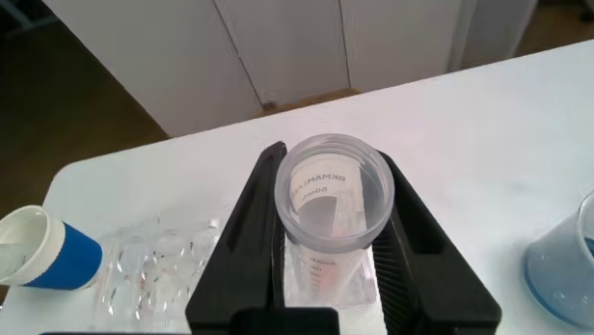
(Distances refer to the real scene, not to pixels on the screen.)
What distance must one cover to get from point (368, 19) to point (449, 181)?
2.815 ft

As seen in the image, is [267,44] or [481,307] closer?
[481,307]

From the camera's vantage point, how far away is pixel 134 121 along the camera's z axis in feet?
5.448

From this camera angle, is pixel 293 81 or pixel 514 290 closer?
pixel 514 290

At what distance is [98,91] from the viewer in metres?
1.864

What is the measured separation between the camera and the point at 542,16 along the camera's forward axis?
131.4 cm

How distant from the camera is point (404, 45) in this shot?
1.022 meters

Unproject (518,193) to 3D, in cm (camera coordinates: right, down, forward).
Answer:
(21.6, 2.6, 30.4)

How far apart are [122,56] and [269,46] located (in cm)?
48.9

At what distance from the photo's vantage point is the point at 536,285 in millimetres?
248

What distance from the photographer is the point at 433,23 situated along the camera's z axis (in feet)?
2.930

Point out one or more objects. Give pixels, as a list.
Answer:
- clear tube (334,193)

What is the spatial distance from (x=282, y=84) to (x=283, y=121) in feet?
3.048

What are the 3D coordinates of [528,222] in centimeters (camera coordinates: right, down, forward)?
(21.5, 5.1, 28.9)

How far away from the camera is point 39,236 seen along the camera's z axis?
0.308 m

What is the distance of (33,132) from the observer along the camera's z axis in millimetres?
1807

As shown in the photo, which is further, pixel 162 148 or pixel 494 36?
pixel 494 36

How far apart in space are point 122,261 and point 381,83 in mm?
1146
